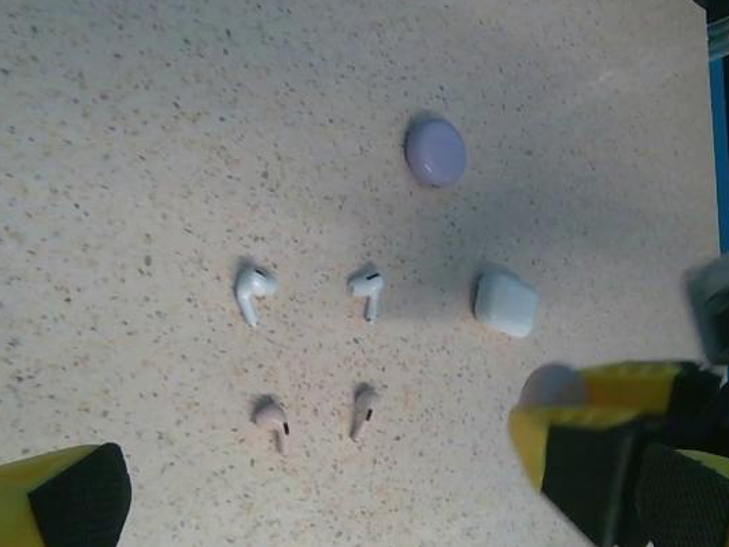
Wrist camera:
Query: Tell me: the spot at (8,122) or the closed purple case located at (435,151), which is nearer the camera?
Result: the spot at (8,122)
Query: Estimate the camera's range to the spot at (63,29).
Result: 26.3 centimeters
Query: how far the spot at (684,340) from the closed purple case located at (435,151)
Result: 43.3 centimeters
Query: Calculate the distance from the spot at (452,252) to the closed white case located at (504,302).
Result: 5.4 centimeters
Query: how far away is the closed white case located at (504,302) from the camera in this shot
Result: 40.1 centimeters
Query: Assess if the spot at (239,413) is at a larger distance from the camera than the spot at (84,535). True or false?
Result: true
